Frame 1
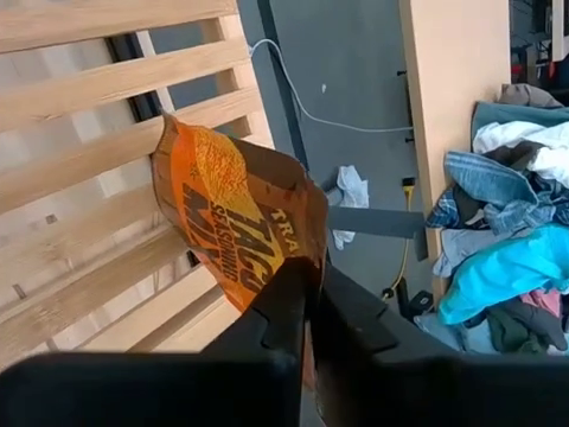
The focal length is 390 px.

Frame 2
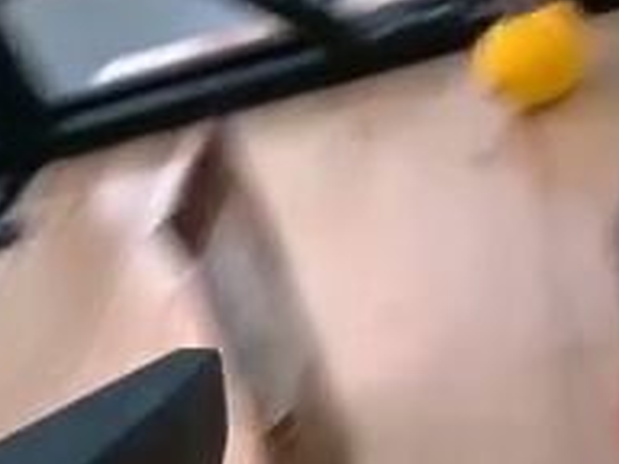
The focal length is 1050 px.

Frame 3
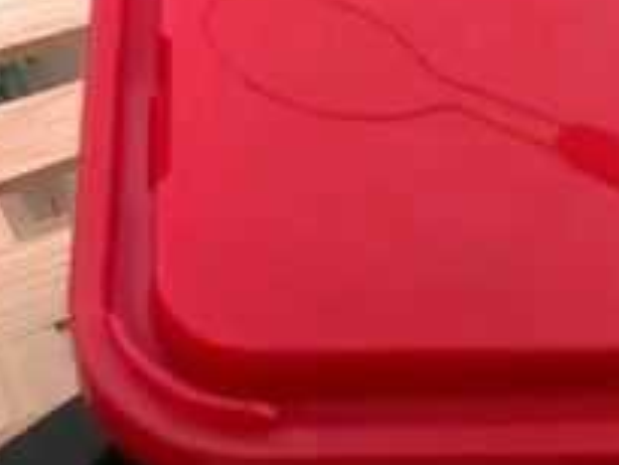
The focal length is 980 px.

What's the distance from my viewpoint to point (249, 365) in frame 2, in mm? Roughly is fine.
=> 304 millimeters
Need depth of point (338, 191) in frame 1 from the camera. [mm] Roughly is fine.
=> 1962 millimeters
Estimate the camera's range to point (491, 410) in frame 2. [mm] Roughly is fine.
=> 359 millimeters
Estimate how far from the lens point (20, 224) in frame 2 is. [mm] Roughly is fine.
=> 632 millimeters
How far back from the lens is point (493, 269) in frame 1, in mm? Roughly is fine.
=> 940 millimeters
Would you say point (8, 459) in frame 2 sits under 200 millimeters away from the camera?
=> yes
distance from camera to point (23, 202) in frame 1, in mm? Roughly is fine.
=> 142 millimeters
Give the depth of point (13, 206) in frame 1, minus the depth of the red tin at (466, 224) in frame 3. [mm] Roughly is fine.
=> 76 millimeters
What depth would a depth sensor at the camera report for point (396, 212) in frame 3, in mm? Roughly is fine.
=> 63 millimeters
